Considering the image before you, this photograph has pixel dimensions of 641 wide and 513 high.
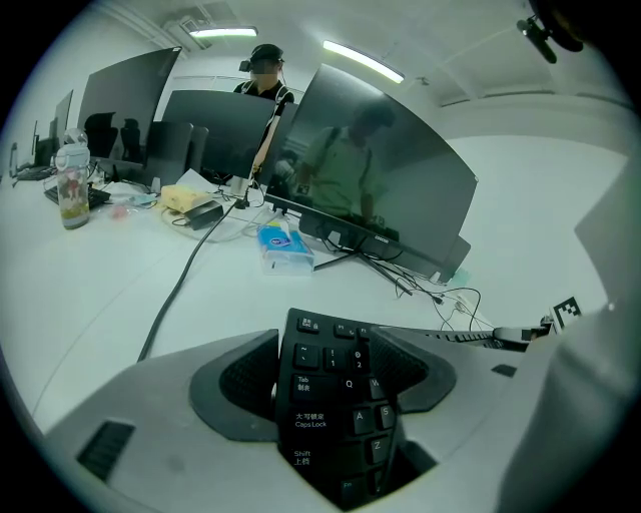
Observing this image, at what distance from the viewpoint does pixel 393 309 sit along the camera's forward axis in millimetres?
318

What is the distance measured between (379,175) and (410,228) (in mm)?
171

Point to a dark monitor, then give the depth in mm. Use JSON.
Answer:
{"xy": [371, 190], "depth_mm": 329}

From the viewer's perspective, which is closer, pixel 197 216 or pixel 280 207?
pixel 197 216

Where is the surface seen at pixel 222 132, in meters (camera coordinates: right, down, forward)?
(-0.417, -0.507, 0.458)

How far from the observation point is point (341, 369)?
3.79 inches

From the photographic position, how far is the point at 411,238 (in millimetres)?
396

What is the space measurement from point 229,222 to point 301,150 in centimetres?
27.0

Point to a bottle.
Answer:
(71,184)

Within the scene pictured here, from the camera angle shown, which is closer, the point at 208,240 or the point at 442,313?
the point at 208,240

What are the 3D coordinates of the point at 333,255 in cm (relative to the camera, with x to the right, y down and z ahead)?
(3.0, 0.5, 45.0)

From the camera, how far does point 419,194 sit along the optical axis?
351 millimetres

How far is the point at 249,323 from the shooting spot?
171mm

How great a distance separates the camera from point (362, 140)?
0.283 metres

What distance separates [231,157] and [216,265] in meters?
0.541

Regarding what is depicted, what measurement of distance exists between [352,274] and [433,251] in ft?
0.958

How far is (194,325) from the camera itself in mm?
134

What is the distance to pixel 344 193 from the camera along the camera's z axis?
1.058 ft

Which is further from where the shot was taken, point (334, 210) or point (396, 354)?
point (334, 210)
